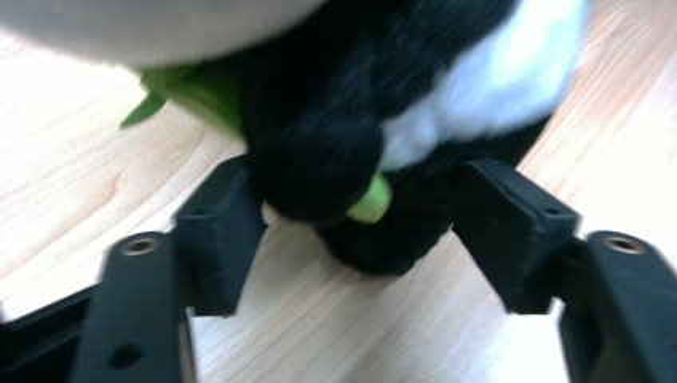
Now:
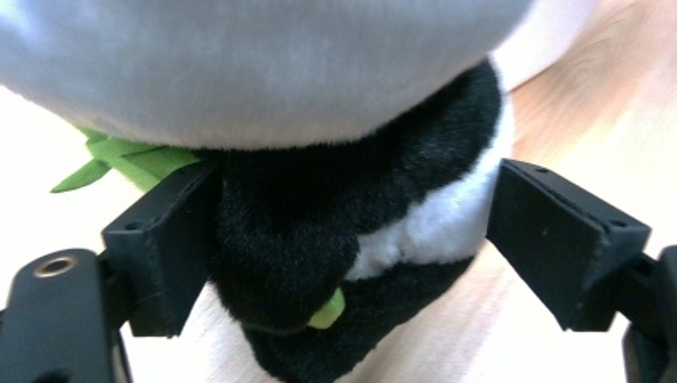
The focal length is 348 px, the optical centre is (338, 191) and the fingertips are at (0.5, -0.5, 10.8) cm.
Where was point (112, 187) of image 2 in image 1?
[172, 118]
